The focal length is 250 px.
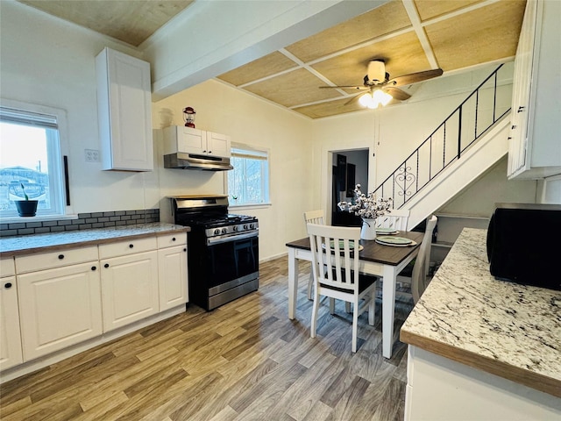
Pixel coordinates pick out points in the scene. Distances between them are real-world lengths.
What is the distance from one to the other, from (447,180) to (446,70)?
1.41 meters

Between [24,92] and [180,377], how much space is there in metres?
2.70

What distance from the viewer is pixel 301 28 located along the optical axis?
5.43 feet

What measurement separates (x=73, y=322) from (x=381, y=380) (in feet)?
7.78

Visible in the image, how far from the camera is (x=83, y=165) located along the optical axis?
252cm

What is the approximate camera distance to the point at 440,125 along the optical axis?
13.1 ft

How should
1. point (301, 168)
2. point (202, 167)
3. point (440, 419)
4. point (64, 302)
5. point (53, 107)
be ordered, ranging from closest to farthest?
point (440, 419), point (64, 302), point (53, 107), point (202, 167), point (301, 168)

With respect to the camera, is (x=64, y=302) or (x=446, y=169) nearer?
(x=64, y=302)

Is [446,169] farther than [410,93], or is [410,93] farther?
[410,93]

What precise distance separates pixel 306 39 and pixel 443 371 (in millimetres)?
2871

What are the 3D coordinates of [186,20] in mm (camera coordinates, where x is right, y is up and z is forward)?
(-866, 1743, 2330)

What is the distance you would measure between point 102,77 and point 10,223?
1.53 meters

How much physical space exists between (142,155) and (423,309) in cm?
277

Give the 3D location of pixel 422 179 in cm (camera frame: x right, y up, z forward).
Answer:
(247, 54, 439)

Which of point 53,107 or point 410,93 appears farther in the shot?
point 410,93

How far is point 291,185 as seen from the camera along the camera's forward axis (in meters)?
5.12

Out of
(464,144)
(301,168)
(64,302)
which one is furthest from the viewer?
(301,168)

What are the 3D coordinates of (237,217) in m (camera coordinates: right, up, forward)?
(-0.56, -0.08, 3.25)

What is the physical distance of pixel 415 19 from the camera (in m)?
2.26

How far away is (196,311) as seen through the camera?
2.78 meters

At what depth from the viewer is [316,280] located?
230cm

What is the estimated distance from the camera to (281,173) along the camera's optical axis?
4.86m

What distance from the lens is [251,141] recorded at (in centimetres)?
419
